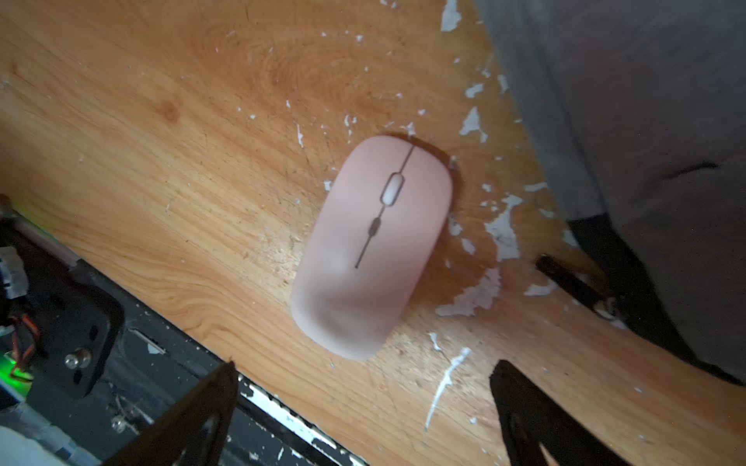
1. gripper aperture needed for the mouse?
5.5 centimeters
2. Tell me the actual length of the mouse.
10.4 centimeters
